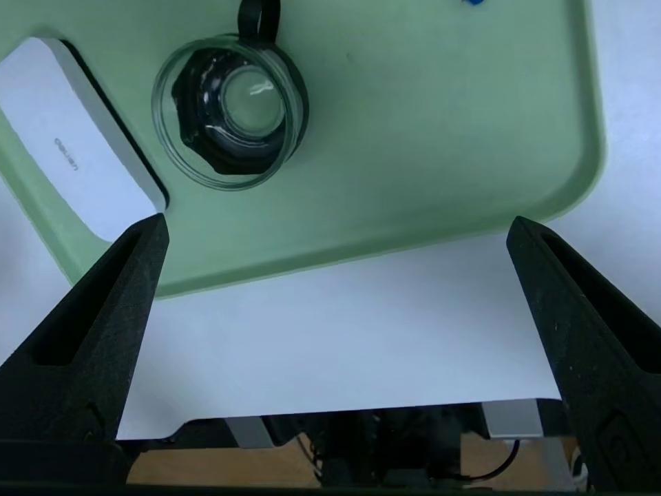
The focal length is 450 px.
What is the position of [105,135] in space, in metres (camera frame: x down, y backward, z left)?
(-0.069, -0.264, 0.138)

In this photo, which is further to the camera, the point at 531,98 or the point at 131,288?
the point at 531,98

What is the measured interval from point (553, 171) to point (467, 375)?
0.154 m

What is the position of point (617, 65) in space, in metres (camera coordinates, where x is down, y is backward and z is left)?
(-0.087, -0.222, -0.136)

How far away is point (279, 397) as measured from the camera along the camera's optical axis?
15.00 inches

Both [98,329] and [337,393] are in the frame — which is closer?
[98,329]

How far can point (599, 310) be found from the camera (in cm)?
9.1

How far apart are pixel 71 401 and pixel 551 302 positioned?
0.308 feet

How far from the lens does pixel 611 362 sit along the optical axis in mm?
77

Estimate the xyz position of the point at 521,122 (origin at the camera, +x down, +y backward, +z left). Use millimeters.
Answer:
(-66, -241, -99)

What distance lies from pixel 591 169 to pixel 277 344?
240mm

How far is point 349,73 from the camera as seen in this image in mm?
246

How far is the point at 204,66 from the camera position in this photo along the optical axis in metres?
0.225

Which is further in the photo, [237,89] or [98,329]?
[237,89]

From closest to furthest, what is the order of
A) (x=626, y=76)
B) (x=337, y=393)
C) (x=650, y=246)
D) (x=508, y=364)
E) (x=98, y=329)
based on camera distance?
(x=98, y=329), (x=626, y=76), (x=650, y=246), (x=508, y=364), (x=337, y=393)

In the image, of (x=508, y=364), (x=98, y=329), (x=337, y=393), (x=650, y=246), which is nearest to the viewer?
(x=98, y=329)

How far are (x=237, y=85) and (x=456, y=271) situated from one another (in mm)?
177

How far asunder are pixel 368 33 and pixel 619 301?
0.193 m

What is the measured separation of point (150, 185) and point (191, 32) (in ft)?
0.320

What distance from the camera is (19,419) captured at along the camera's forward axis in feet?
0.197

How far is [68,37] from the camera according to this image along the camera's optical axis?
0.884 feet

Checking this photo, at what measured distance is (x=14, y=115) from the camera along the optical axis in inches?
10.66

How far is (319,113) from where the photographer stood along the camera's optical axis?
26.0 centimetres
